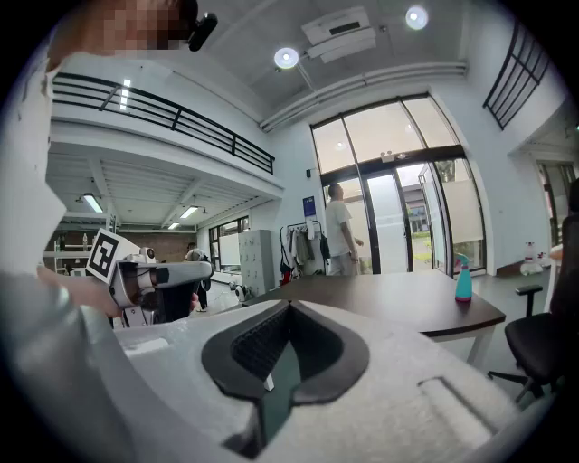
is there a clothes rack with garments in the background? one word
Yes

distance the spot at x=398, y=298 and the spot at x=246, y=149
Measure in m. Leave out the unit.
3.63

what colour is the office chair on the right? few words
black

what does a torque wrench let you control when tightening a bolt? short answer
how much torque is applied

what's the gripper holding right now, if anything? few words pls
nothing, it looks empty

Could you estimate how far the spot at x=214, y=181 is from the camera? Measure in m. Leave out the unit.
2.12

